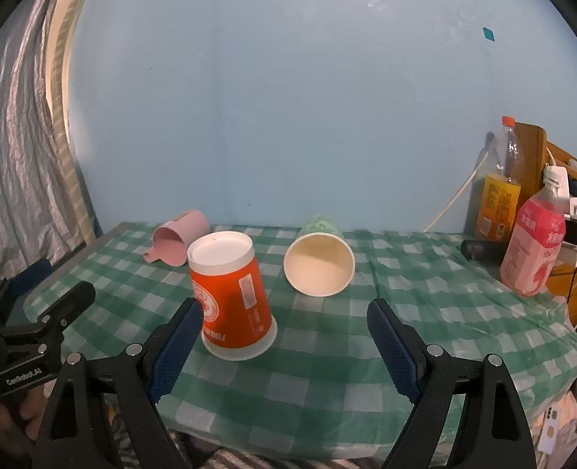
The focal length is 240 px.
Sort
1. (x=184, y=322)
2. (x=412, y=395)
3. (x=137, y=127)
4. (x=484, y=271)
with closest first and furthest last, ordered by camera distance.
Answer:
(x=412, y=395)
(x=184, y=322)
(x=484, y=271)
(x=137, y=127)

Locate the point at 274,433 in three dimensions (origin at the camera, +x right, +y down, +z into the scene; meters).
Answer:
(-0.011, 0.158, 0.139)

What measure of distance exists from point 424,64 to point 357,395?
1.662 ft

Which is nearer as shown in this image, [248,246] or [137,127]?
[248,246]

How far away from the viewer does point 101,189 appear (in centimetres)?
53.1

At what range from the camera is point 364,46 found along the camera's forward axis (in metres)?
0.305

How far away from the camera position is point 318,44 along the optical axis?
31.8cm

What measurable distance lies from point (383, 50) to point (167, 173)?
1.693 feet

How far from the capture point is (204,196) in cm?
49.0

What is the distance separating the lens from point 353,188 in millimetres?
432

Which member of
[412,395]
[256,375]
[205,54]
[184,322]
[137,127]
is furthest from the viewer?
[137,127]

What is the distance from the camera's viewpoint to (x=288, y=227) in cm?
48.2

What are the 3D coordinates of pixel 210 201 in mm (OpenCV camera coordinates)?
(-171, -72, 494)

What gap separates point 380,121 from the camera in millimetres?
367

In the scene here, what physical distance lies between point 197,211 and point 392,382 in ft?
1.299

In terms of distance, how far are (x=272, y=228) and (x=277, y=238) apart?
4.7cm

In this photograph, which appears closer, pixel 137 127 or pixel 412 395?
pixel 412 395

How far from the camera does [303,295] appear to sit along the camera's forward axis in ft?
0.976

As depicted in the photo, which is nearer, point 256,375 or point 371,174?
point 256,375

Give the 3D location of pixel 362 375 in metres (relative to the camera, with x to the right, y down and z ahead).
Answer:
(0.069, 0.131, 0.185)

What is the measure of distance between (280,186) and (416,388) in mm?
428

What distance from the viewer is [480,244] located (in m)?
0.323

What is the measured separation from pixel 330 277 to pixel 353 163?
0.222m
